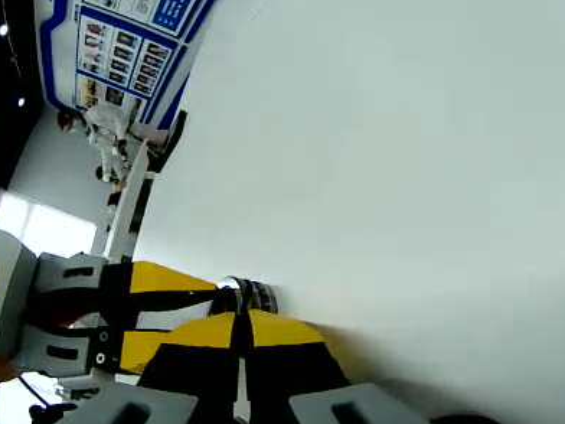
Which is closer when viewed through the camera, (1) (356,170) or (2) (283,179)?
(1) (356,170)

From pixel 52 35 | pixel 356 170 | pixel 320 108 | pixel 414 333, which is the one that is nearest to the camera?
pixel 414 333

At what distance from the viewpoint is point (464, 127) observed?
8.3 cm

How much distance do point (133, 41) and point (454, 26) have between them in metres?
3.089

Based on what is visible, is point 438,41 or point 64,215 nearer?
point 438,41

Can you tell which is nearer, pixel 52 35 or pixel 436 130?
pixel 436 130

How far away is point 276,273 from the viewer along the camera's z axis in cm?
15.0

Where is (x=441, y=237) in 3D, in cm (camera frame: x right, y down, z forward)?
(4.8, 0.9, 8.3)

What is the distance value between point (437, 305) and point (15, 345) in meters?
0.208

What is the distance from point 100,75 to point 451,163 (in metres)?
3.735

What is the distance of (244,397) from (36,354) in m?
0.118

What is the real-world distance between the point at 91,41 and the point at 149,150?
162.8 cm

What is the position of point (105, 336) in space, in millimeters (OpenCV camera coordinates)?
(-86, 67, 127)

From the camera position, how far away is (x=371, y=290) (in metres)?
0.100

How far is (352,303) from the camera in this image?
105mm

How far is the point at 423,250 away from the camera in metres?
0.087

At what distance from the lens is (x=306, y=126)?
0.550ft

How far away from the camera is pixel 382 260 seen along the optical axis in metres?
0.100

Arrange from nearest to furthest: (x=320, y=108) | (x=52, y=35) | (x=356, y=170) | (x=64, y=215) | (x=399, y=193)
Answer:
(x=399, y=193)
(x=356, y=170)
(x=320, y=108)
(x=52, y=35)
(x=64, y=215)

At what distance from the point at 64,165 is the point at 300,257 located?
14.642ft

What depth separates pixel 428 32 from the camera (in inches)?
3.98

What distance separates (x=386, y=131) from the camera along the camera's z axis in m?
0.114

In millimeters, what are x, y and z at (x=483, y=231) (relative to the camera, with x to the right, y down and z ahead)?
(56, 7, 71)
